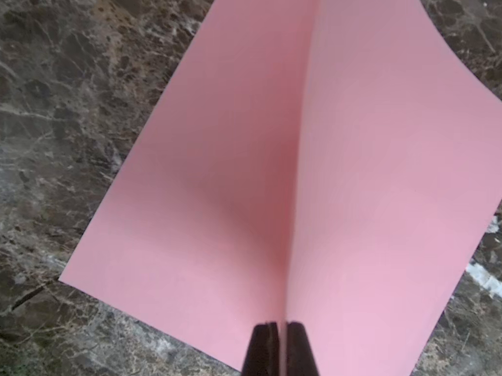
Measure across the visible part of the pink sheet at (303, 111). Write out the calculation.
Real size ≈ 18.9 cm
Opposite edges: (187, 50), (493, 213)
Size in the image = √((493 − 187)² + (213 − 50)²) = 347 px
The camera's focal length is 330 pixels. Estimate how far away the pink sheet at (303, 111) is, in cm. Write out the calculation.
Depth = focal length × real size / size in the image = 330 × 18.9 / 347 = 18.0 cm
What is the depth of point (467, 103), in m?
0.187
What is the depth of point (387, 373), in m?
0.186
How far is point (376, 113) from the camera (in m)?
0.179
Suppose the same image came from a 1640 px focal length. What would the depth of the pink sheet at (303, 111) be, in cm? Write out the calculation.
Depth = focal length × real size / size in the image = 1640 × 18.9 / 347 = 89.3 cm
